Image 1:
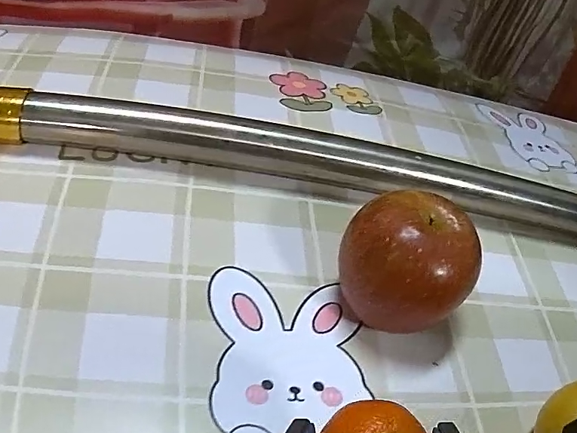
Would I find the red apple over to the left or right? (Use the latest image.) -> right
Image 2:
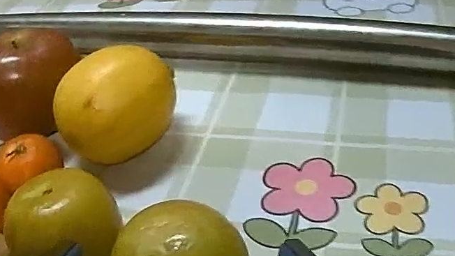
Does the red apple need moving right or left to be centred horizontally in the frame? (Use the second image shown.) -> right
